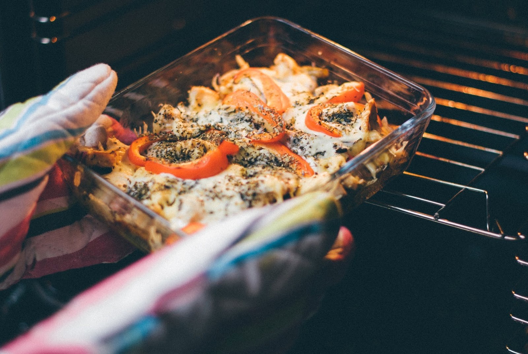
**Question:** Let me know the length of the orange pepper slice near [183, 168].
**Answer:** 0.074 metres

